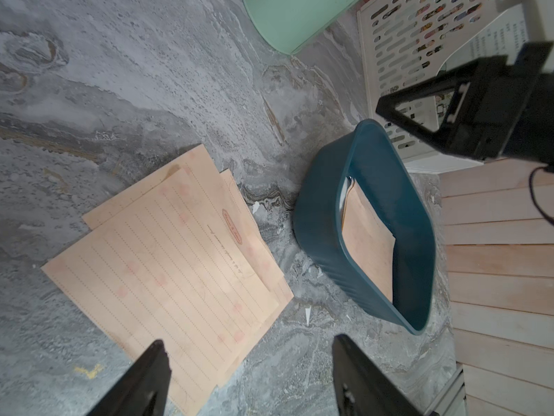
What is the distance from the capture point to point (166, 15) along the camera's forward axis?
0.610 ft

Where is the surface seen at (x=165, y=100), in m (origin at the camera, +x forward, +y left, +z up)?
(0.179, 0.089, 0.080)

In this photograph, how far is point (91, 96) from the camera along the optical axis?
14.4 cm

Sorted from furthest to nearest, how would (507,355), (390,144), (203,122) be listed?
(507,355) > (390,144) > (203,122)

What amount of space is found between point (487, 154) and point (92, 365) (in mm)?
282

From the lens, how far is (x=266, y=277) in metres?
0.218

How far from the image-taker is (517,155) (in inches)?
6.72

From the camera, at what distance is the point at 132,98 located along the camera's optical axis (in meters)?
0.161

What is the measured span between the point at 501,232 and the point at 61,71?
0.797 m

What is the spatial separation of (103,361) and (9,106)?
0.497 feet

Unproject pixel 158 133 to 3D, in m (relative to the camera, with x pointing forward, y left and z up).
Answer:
(0.172, 0.092, 0.054)

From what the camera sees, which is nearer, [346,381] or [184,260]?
[346,381]

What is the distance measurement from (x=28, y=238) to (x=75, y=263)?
0.086 ft

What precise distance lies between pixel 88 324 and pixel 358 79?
17.64 inches

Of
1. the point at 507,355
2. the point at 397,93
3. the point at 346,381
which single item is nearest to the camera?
the point at 346,381

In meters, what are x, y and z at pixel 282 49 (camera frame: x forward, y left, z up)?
(0.273, -0.004, 0.169)

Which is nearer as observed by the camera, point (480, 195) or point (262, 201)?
point (262, 201)

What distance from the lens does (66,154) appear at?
13.2 centimetres

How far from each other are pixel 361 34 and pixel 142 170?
16.52 inches

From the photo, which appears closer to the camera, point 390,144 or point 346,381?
point 346,381

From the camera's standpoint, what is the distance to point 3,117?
114 mm

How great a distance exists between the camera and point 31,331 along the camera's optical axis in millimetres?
113

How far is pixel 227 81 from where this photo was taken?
0.727 feet
